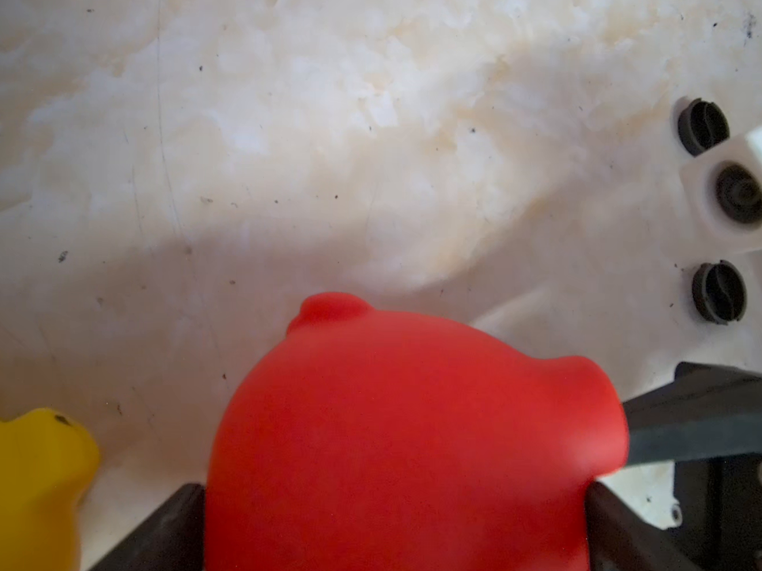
- tool-frame planar fingertip move to the red piggy bank at [412, 450]: right 0 centimetres, up 3 centimetres
- lens-to-red piggy bank at [412, 450] distance: 7 centimetres
